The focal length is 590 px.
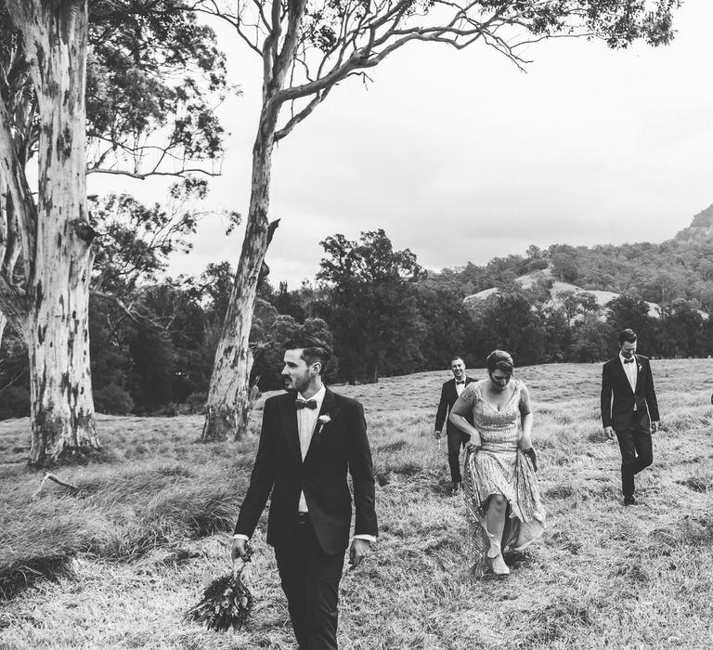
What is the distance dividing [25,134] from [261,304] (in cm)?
2826

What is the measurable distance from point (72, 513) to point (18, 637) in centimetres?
197

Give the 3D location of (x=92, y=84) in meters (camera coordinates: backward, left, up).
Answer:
(-16.52, 7.40, 6.75)

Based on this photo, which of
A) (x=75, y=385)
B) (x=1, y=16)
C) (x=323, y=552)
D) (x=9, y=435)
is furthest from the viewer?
(x=9, y=435)

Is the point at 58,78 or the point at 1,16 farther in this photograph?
the point at 1,16

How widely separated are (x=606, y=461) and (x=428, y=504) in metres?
3.76

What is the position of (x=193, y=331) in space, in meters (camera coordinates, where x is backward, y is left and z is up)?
(-54.41, 15.05, -0.56)

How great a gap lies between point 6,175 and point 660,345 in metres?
65.6

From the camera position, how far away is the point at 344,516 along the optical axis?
10.2ft

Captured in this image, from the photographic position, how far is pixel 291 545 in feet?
9.87

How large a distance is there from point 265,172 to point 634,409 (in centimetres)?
979

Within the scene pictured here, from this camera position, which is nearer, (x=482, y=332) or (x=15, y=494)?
(x=15, y=494)

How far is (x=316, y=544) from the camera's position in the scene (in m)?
2.95

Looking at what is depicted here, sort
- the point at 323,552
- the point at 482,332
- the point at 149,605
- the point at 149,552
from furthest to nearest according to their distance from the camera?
1. the point at 482,332
2. the point at 149,552
3. the point at 149,605
4. the point at 323,552

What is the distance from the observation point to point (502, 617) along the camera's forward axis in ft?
14.1

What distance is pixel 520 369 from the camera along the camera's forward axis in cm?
5206

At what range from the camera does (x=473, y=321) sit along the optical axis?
67.2 m

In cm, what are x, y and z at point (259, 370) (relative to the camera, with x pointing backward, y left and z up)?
(-4906, 808, -375)

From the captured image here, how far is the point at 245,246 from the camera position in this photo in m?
13.6

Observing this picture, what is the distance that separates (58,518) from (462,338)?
60602 mm

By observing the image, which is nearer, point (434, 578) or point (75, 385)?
point (434, 578)

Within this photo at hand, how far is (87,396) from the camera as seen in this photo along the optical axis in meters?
10.3

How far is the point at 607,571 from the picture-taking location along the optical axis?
5.00 metres
